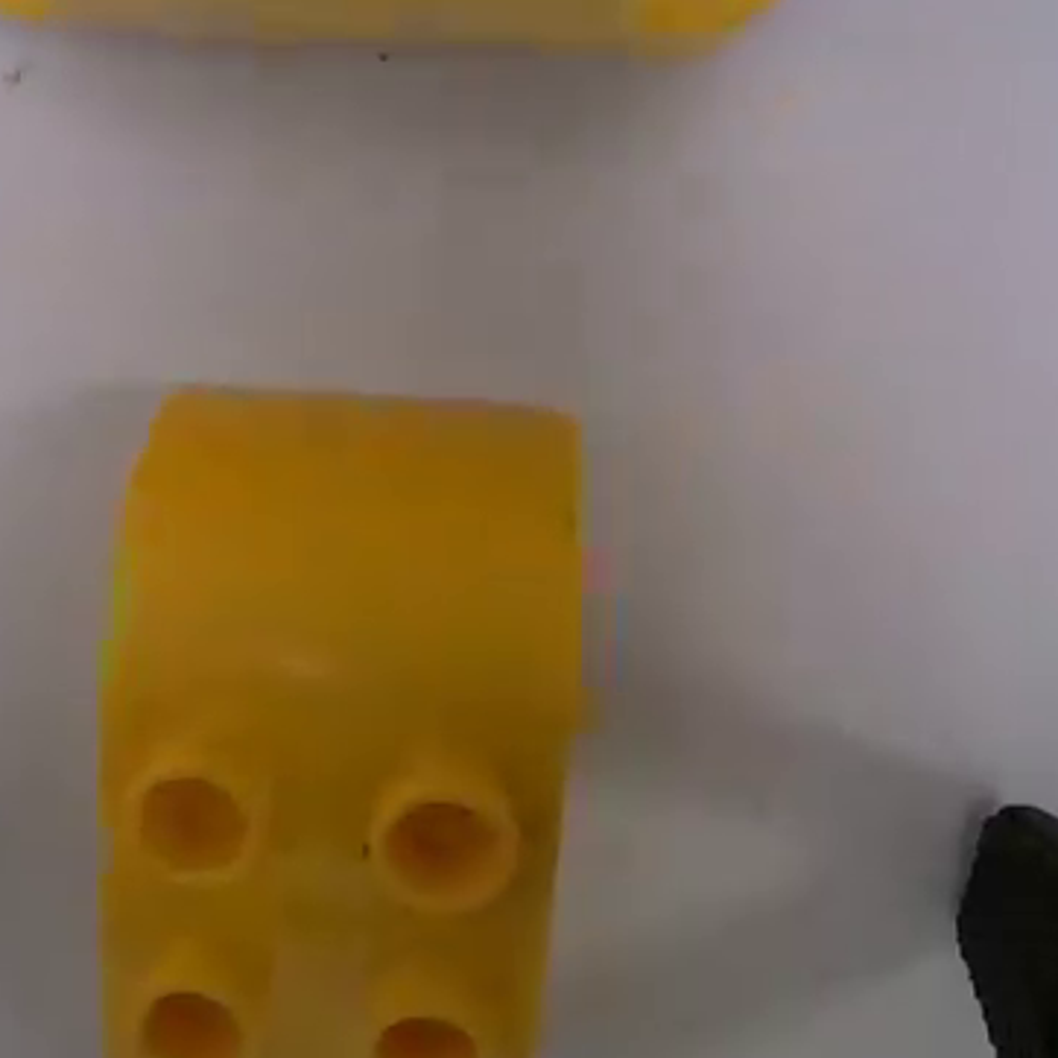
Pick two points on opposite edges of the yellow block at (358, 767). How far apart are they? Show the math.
Actual size ≈ 2.9 cm
Endpoints: (102, 743), (562, 786)
Size in pixels = √((562 − 102)² + (786 − 743)²) = 462 px
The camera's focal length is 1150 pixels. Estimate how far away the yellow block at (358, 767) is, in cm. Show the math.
Distance = focal length × actual size ÷ size in pixels = 1150 × 2.9 ÷ 462 = 7.2 cm
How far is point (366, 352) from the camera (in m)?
0.088
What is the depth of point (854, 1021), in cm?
10.2
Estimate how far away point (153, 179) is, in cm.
8.6
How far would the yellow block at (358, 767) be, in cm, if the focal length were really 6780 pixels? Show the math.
Distance = focal length × actual size ÷ size in pixels = 6780 × 2.9 ÷ 462 = 42.6 cm
